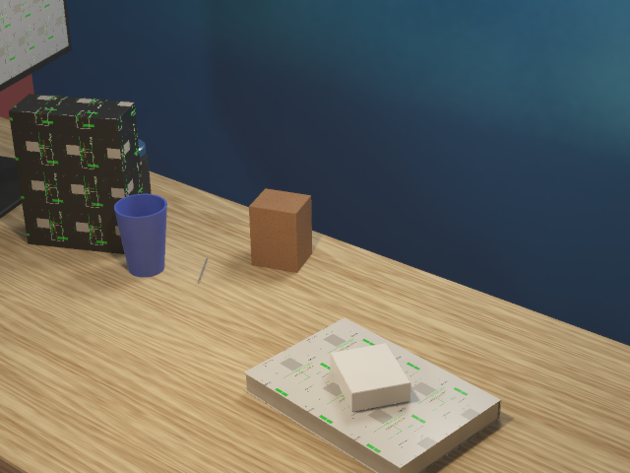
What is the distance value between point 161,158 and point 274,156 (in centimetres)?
31.5

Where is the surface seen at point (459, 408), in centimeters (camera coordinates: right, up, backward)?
(16.1, -19.2, -135.5)

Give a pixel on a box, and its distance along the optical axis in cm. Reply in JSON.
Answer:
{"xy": [370, 376], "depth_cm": 136.7}

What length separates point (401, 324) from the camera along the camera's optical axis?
1559 mm

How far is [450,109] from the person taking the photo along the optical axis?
76.82 inches

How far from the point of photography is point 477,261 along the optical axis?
2.037m

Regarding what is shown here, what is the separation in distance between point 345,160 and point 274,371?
0.782m

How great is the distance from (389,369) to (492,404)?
12.3 cm

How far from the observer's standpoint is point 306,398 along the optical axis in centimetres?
137.6

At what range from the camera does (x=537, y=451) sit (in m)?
1.328

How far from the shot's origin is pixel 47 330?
1.560m

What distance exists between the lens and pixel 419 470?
4.262 feet

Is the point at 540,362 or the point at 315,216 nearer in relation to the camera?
the point at 540,362

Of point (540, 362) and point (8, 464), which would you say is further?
point (540, 362)

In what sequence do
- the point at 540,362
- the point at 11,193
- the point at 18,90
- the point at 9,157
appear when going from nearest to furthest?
the point at 540,362 < the point at 11,193 < the point at 9,157 < the point at 18,90

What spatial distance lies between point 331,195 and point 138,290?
63.0 centimetres

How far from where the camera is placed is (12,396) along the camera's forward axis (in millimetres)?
1434

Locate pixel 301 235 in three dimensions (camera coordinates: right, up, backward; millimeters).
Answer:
(-18, 2, -1670)
